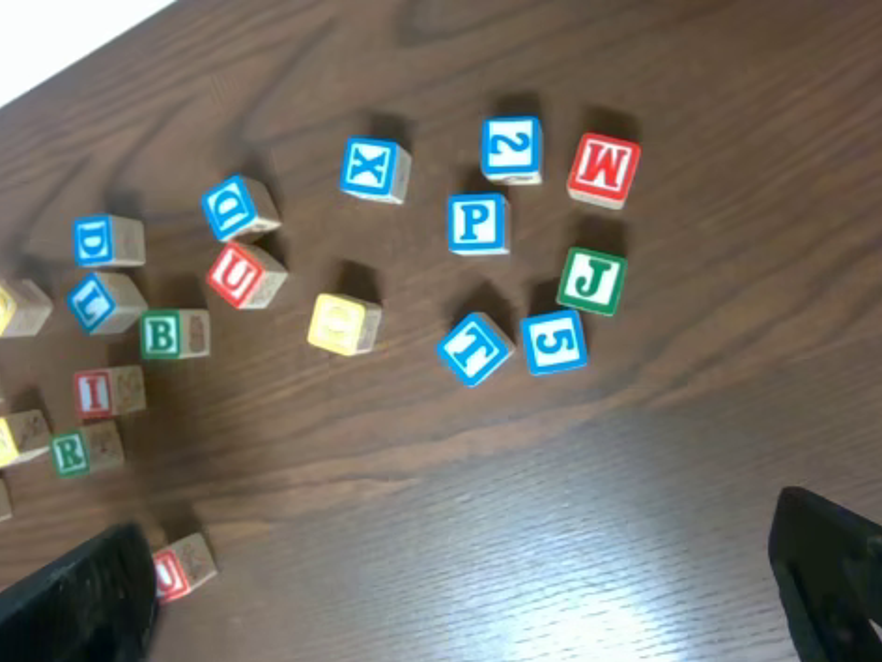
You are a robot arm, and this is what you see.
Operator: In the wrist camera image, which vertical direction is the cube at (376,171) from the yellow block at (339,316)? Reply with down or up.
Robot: up
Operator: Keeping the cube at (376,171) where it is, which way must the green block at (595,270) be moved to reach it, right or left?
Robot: left
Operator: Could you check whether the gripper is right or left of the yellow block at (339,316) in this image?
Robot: right
